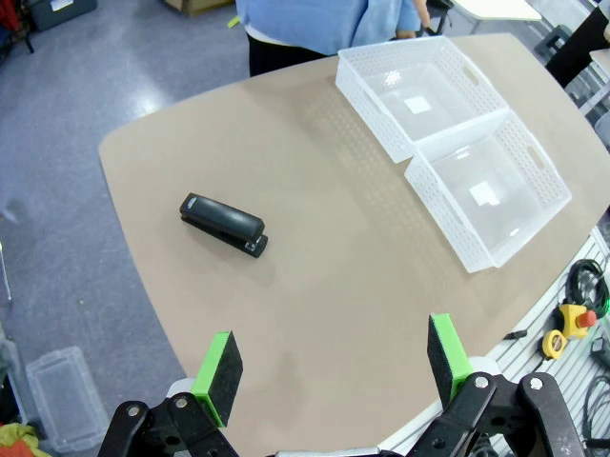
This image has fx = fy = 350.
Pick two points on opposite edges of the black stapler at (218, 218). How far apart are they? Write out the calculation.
True size ≈ 12.1 cm
Opposite edges: (184, 201), (266, 242)
Size in pixels = √((266 - 184)² + (242 - 201)²) = 92 px
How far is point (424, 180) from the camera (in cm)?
49.4
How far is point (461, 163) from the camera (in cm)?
57.9
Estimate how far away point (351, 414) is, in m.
0.401
